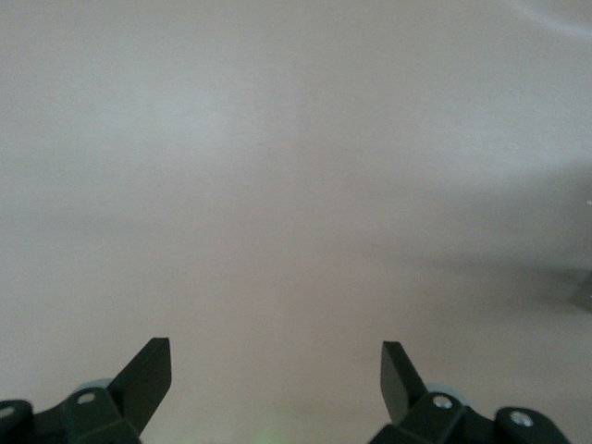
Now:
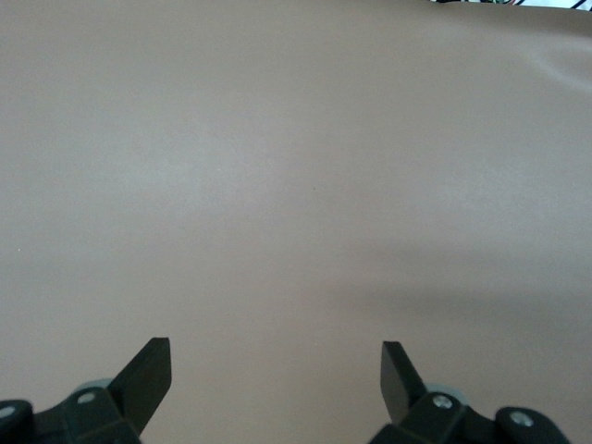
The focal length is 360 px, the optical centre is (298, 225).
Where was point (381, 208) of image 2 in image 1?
[326, 164]
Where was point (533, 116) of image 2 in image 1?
[497, 60]
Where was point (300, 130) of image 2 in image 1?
[238, 79]
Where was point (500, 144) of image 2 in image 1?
[459, 93]
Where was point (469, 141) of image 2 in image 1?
[424, 89]
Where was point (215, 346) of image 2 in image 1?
[162, 301]
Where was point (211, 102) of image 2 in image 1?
[141, 47]
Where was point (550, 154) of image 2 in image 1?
[513, 105]
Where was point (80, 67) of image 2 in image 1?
out of view
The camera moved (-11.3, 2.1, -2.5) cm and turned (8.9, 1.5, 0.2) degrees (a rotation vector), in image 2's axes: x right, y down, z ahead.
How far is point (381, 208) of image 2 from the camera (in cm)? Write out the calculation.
Same point in image 1: (326, 164)
Lens distortion: small
Without the rotation = (326, 164) rotated by (-8.9, -1.5, -0.2) degrees = (316, 220)
Shift in x = 316 − 381 = -65 px
Pixels from centre = 316 − 298 = 18 px
Depth = (focal length × move right − pixels from centre × move ahead) / shift = (360 × (-11.3) − 18 × (-2.5)) / (-65) = (-4068 − (-45)) / (-65) = -4023 / (-65) = 61.9 cm
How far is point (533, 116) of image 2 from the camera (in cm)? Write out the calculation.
Same point in image 1: (497, 60)
Lens distortion: small
Without the rotation = (497, 60) rotated by (-8.9, -1.5, -0.2) degrees = (474, 125)
Shift in x = 474 − 533 = -59 px
Pixels from centre = 474 − 298 = 176 px
Depth = (focal length × move right − pixels from centre × move ahead) / shift = (360 × (-11.3) − 176 × (-2.5)) / (-59) = (-4068 − (-440)) / (-59) = -3628 / (-59) = 61.5 cm
